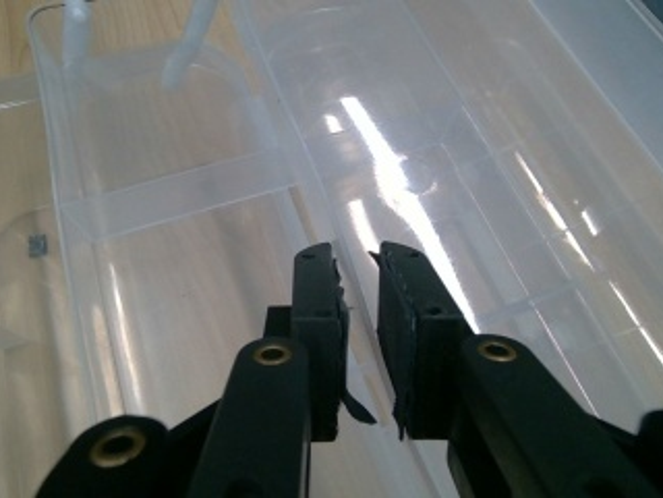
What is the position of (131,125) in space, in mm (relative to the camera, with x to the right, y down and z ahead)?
(-157, -97, 347)

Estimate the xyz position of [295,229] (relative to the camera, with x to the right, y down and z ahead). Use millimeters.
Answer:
(-26, -14, 319)

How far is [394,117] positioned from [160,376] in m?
0.263

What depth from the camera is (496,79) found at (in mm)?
400

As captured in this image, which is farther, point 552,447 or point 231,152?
point 231,152

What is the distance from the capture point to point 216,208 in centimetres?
32.0

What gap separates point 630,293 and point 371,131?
0.223 m

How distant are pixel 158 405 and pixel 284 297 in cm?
10.0

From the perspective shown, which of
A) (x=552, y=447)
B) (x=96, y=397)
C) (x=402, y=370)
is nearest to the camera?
(x=552, y=447)

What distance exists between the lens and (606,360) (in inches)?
11.77

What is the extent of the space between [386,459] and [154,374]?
0.147 metres

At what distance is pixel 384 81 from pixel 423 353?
352 millimetres

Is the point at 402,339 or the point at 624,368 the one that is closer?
the point at 402,339

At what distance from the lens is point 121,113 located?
0.351 m

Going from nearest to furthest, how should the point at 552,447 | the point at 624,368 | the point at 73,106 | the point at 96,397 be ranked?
1. the point at 552,447
2. the point at 96,397
3. the point at 624,368
4. the point at 73,106

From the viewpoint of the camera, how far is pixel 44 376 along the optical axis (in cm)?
26.3

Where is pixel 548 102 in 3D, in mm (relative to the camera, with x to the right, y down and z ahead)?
(187, -127, 394)

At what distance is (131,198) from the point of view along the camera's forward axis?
1.044 feet

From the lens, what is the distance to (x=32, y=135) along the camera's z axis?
0.332 m

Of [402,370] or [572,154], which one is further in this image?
[572,154]

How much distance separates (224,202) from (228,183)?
1.7 cm

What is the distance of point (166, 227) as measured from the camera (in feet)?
1.017

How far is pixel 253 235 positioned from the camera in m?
0.314
